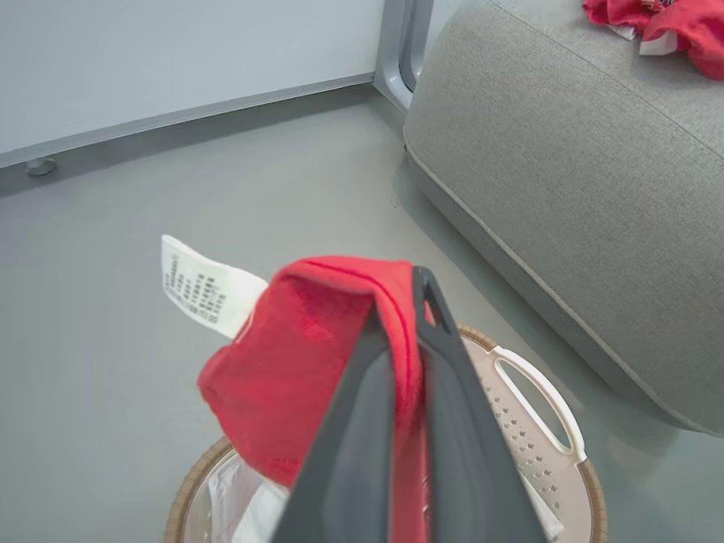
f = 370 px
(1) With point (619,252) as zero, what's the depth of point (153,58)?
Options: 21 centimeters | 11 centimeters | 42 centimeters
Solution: 21 centimeters
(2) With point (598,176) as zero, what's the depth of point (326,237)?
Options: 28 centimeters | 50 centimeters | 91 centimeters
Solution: 28 centimeters
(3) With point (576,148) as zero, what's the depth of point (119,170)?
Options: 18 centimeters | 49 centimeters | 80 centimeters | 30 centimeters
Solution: 30 centimeters
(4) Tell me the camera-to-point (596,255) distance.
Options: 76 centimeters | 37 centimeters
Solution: 37 centimeters
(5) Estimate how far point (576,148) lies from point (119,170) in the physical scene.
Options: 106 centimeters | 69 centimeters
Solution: 69 centimeters
